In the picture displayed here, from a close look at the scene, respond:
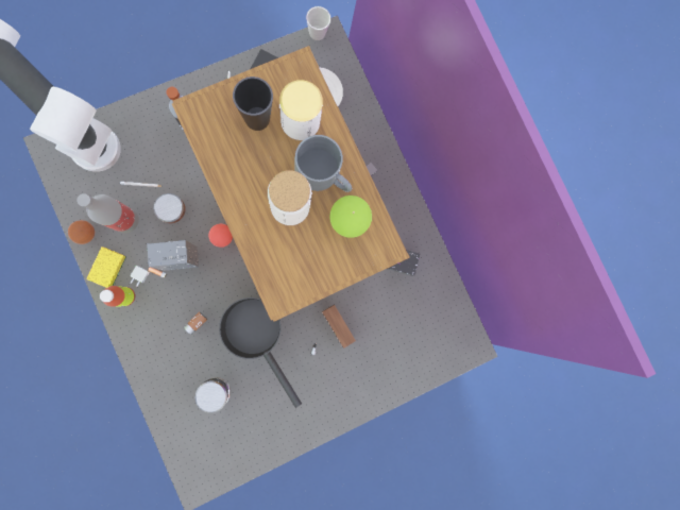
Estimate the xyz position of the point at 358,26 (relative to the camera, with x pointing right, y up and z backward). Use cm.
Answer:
(6.2, 75.8, -167.6)

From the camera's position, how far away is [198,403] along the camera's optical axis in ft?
4.479

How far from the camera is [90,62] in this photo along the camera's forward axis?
2.343m

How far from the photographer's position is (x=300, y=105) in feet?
2.853

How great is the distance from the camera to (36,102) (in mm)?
1197

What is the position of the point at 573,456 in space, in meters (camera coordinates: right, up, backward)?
(1.096, -0.947, -2.381)

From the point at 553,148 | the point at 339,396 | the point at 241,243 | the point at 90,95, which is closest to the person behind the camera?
the point at 241,243

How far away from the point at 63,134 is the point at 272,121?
0.562m

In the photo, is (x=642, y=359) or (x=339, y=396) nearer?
(x=642, y=359)

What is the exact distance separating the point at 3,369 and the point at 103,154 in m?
1.311

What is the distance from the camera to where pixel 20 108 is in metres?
2.295

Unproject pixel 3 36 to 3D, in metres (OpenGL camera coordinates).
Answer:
(-0.825, 0.536, -1.243)

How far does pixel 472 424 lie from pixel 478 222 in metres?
1.285

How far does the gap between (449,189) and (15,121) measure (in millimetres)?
1991

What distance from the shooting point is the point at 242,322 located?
149.4 centimetres

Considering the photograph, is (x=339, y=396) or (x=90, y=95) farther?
(x=90, y=95)

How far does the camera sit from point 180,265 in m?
1.374

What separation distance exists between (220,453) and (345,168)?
3.114 feet

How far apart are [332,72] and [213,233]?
62.0cm

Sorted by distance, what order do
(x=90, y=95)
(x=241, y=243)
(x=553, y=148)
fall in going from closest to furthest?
(x=241, y=243) → (x=90, y=95) → (x=553, y=148)

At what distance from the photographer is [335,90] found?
5.179ft

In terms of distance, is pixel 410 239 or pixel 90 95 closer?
pixel 410 239

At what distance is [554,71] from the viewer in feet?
8.369
